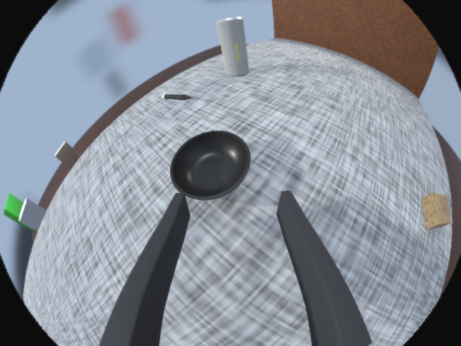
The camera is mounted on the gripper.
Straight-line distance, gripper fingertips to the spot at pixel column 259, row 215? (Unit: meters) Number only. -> 0.035
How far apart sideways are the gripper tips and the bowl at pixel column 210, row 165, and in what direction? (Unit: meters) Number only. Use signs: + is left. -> +0.024
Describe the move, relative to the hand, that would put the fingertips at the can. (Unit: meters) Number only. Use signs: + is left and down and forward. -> (-0.004, -0.175, +0.232)
